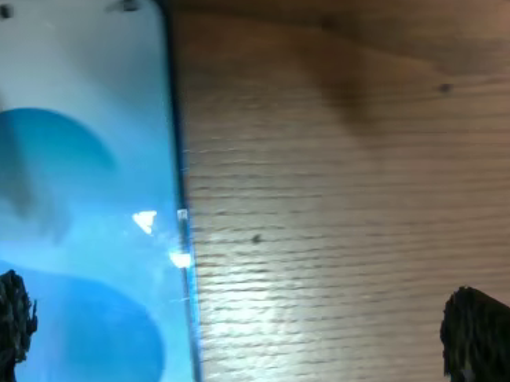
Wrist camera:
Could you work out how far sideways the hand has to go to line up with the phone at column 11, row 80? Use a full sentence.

Taken left-right from the claw, the phone at column 11, row 80 is located 54 mm left.

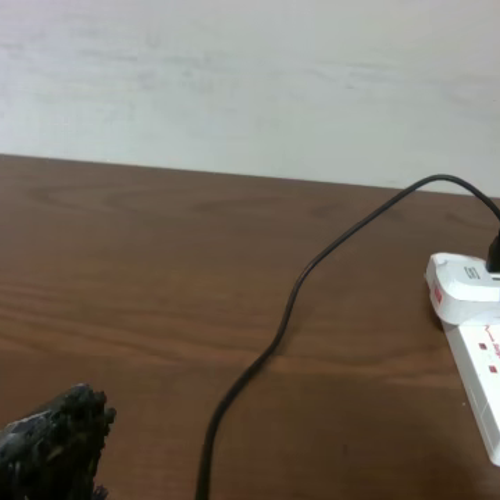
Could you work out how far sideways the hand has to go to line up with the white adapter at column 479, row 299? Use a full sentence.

Taken left-right from the claw, the white adapter at column 479, row 299 is located 123 mm right.

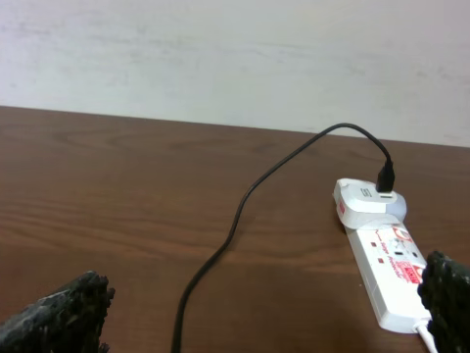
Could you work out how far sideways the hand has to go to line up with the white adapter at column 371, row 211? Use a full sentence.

Taken left-right from the claw, the white adapter at column 371, row 211 is located 123 mm right.

